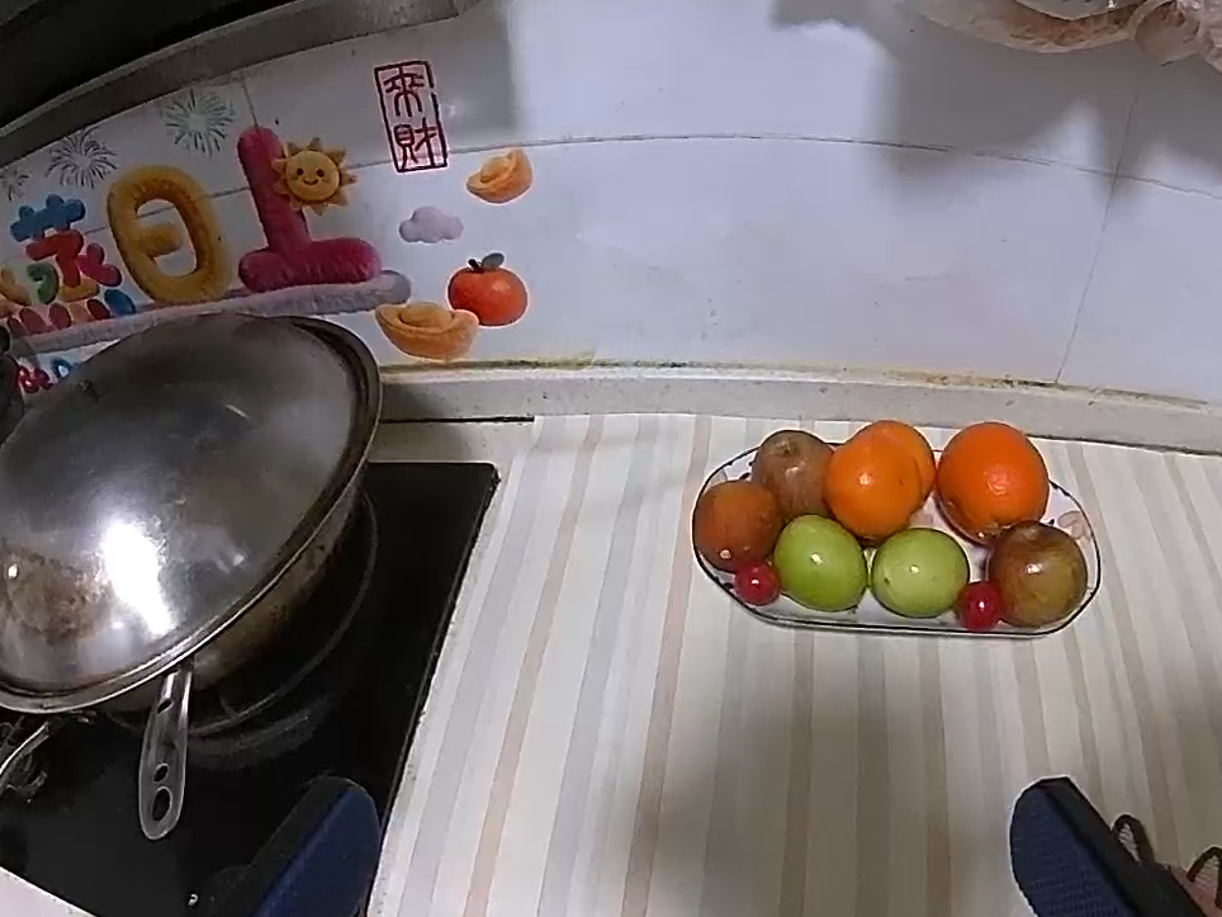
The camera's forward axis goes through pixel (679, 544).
Q: Assuming the axes x right, y down, z forward, what is the location of the green apple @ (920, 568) in centimetres relative to the camera?
A: (13.6, 0.8, 44.5)
